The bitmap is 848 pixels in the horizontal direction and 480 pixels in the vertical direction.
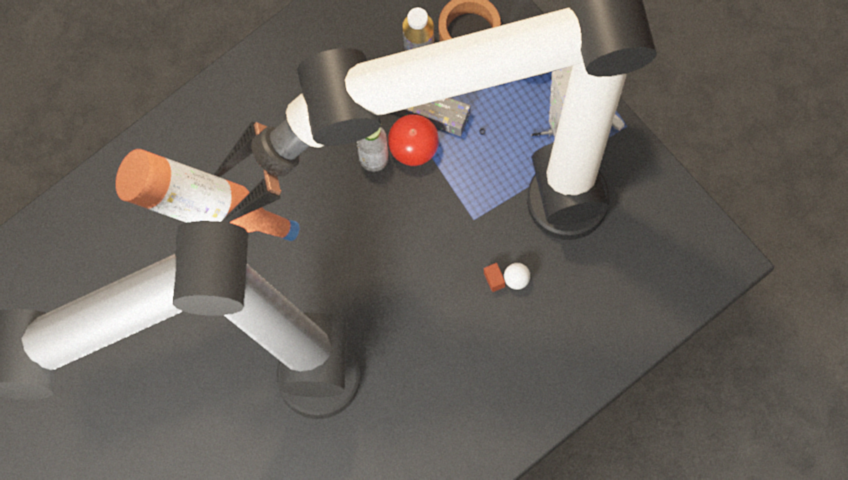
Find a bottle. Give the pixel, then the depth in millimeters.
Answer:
[191,194], 3985 millimeters

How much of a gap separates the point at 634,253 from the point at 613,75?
0.68 meters

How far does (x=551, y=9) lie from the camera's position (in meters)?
5.50

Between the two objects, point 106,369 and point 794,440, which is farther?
point 794,440

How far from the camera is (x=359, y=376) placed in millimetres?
4310

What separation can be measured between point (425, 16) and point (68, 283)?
0.70m

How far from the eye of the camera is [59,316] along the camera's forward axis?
3.86 m

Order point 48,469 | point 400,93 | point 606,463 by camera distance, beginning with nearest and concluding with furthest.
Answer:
point 400,93 < point 48,469 < point 606,463

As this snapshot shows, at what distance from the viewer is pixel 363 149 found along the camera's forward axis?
435.1 centimetres

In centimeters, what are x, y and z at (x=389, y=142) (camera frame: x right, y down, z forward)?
(-5.4, -15.3, 440.3)

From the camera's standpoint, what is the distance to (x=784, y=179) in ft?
17.66

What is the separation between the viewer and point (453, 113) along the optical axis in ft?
14.52

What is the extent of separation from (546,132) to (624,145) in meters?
0.12

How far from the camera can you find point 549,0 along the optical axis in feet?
18.06

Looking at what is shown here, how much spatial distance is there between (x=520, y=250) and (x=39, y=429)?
31.41 inches

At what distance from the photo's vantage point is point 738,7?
549.3 centimetres

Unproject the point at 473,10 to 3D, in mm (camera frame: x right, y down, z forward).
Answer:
(80, -369, 4505)

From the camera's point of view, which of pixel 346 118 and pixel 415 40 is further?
pixel 415 40
